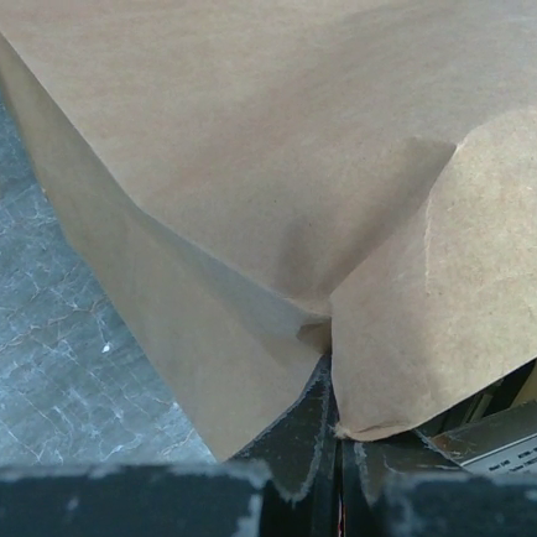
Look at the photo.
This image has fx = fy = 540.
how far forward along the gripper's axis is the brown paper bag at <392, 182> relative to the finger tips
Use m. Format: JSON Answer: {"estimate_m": 0.019}
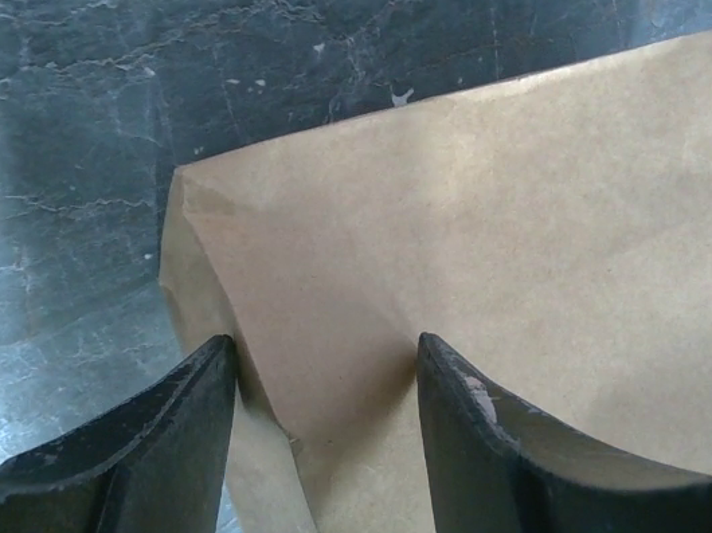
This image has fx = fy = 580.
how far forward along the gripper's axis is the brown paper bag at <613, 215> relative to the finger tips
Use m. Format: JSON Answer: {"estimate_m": 0.033}
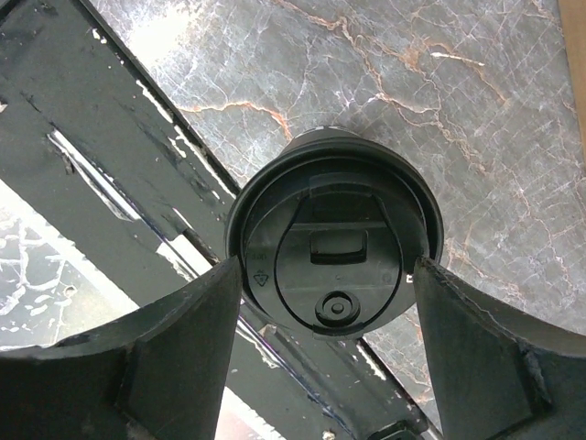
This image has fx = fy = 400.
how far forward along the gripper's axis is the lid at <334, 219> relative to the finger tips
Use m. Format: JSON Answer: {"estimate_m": 0.008}
